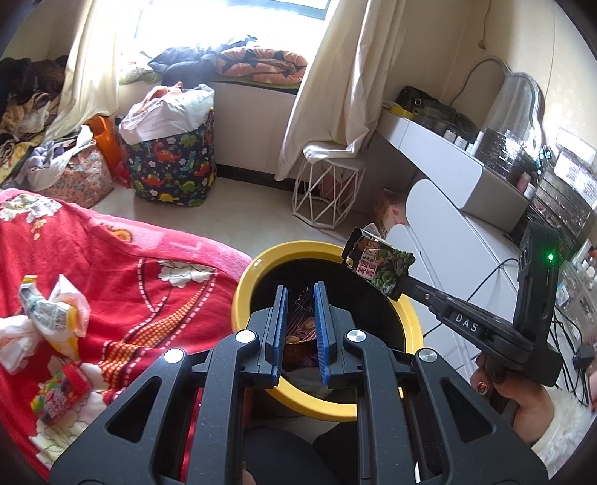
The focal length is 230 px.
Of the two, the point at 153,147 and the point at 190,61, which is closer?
the point at 153,147

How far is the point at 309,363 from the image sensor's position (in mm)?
431

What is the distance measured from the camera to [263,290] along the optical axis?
1.008 feet

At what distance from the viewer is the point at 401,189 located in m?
1.45

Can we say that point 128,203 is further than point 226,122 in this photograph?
No

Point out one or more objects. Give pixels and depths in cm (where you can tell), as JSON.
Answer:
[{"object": "candy pack", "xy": [59, 393]}, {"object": "red blanket", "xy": [129, 269], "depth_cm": 25.3}]

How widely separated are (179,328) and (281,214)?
114.3 centimetres

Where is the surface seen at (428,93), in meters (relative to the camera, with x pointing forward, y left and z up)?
(1.067, -0.824, 0.933)

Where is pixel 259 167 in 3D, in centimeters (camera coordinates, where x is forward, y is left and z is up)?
(144.8, 25.2, 48.7)

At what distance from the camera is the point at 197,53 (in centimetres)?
94.0

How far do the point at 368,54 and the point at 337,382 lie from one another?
122.3cm

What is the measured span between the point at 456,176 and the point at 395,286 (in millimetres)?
510

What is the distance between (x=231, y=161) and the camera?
1.41 metres

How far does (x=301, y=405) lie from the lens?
178mm

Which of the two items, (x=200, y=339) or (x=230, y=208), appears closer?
(x=200, y=339)

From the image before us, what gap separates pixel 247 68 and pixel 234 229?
36.84 inches

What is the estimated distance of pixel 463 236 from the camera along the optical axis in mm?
478

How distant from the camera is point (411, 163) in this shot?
52.72 inches
